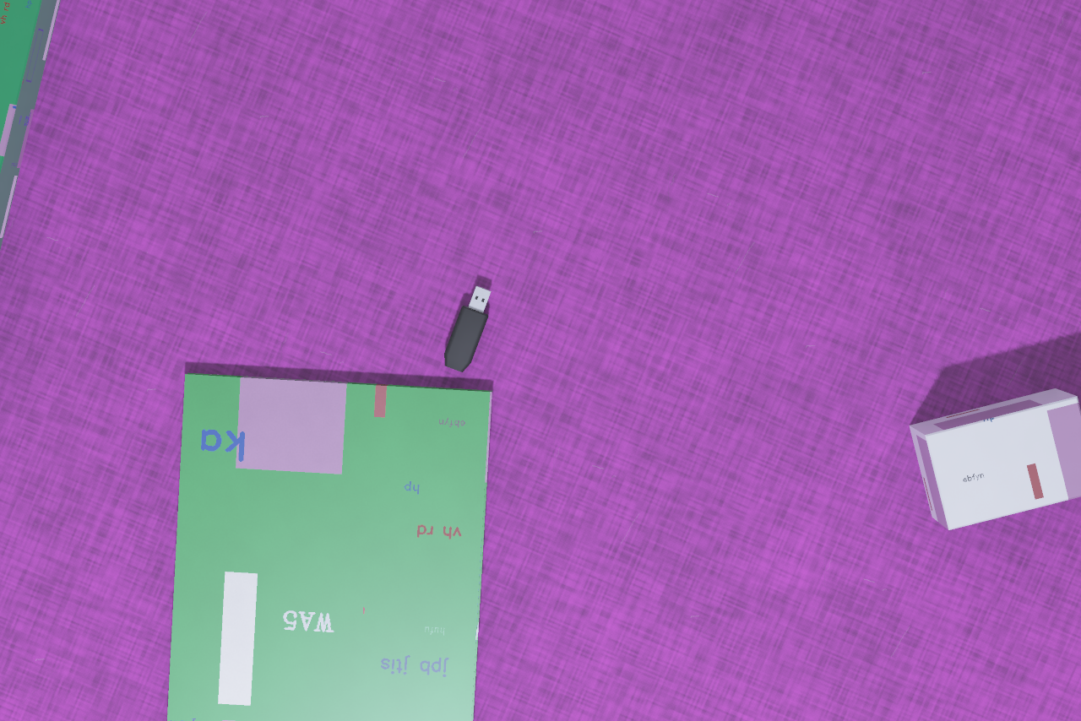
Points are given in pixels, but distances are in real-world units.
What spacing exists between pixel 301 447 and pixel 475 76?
0.209m

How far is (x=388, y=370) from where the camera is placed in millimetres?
1442

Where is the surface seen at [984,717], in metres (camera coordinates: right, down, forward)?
(0.229, 0.184, 1.453)

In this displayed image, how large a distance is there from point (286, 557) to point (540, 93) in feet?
0.886

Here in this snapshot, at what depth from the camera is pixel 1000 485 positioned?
1385 millimetres

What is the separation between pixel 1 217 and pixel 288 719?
0.294m

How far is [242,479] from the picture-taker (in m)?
1.434

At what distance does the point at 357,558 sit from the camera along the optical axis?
143.6 cm

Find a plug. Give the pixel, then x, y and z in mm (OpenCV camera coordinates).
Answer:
(467,332), at (-37, -14, 1428)

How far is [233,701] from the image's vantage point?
4.725ft

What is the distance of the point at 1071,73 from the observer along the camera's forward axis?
1434 mm

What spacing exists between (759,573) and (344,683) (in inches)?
8.68

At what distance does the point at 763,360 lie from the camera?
56.78 inches

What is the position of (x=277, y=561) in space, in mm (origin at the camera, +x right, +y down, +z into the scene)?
(-134, 103, 1436)

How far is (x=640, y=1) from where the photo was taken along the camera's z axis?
1432 millimetres
